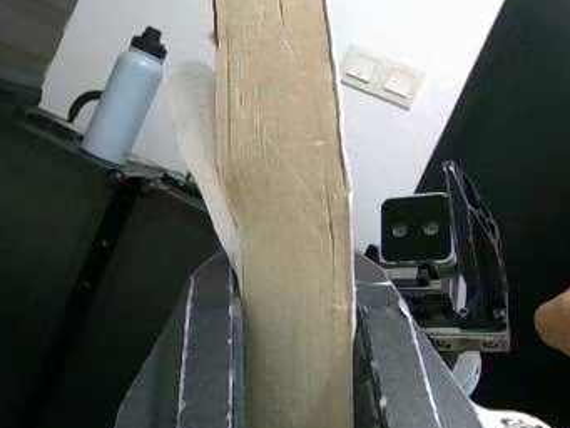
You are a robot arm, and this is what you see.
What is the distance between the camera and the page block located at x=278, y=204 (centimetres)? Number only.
8.7
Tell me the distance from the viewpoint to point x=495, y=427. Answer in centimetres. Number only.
36.9
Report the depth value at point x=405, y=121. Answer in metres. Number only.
1.257
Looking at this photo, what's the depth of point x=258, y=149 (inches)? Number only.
3.5
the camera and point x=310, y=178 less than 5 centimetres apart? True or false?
False
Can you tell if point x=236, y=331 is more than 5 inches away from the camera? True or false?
False
